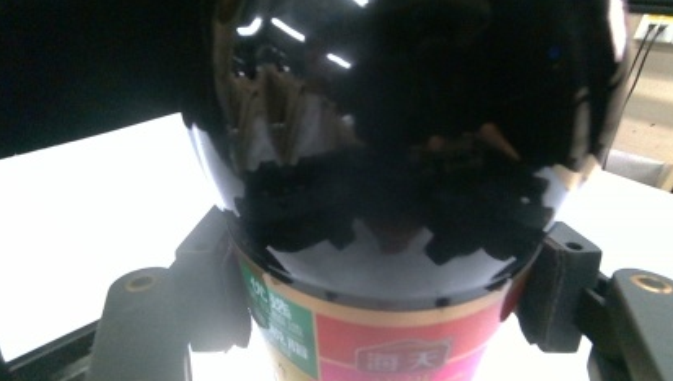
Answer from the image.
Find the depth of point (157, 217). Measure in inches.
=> 10.9 in
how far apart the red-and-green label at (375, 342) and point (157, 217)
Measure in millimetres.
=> 260 mm
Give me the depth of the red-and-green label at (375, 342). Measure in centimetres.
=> 6.2 cm
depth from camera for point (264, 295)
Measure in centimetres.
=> 6.7 cm
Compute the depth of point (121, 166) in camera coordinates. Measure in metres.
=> 0.341 m
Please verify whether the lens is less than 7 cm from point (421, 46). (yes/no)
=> yes
